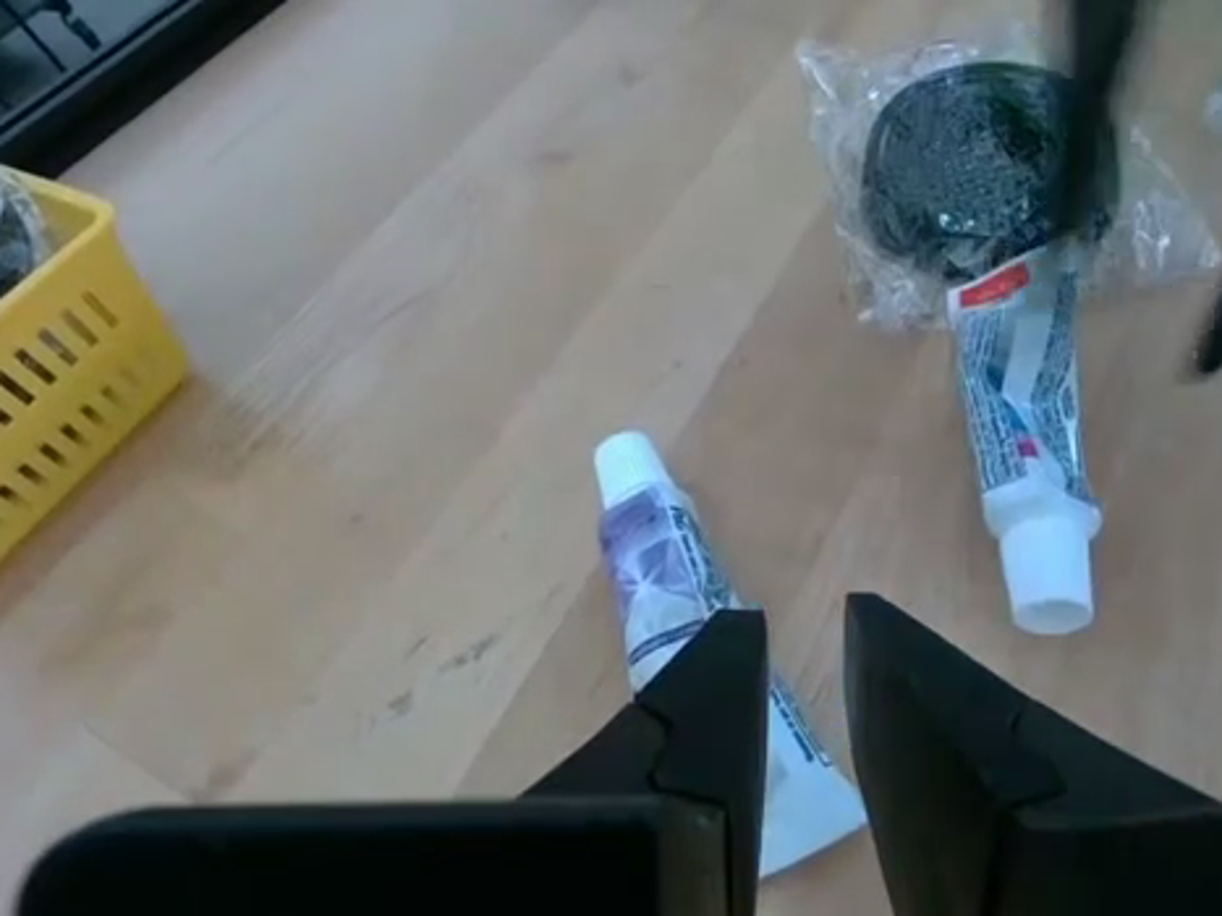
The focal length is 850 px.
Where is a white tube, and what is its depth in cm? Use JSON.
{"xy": [1011, 307], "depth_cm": 20.2}
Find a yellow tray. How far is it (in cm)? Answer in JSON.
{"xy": [6, 417], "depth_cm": 21.6}
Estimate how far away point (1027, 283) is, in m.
0.205
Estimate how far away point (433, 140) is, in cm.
31.6
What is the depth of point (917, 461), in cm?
21.0
